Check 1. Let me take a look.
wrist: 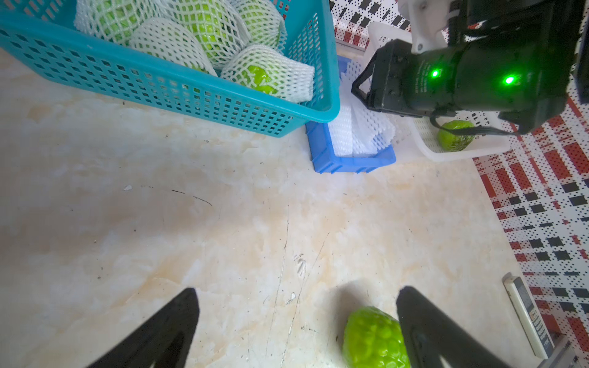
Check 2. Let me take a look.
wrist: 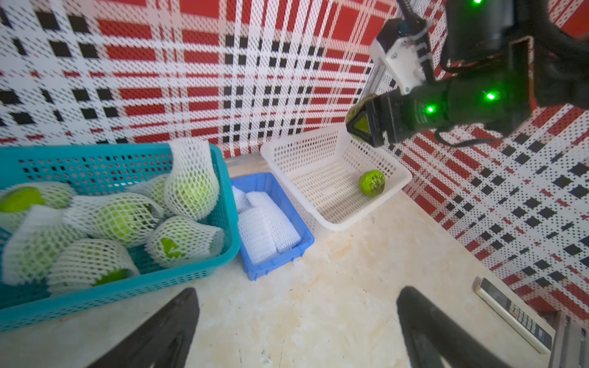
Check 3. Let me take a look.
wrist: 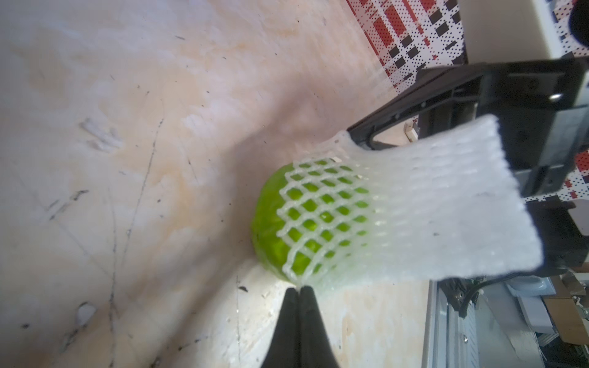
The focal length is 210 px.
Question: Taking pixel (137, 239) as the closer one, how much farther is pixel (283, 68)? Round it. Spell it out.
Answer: five inches

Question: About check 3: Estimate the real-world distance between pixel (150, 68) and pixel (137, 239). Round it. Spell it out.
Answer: four inches

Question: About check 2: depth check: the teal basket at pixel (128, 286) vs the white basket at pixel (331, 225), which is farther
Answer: the white basket

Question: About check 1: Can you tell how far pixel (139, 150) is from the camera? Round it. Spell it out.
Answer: nine inches

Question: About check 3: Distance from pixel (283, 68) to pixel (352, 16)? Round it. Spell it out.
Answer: fifteen inches

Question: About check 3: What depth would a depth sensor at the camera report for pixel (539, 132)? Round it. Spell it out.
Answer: four inches

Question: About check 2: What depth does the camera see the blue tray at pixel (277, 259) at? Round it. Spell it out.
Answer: fourteen inches

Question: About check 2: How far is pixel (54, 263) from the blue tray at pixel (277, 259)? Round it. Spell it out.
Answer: twelve inches

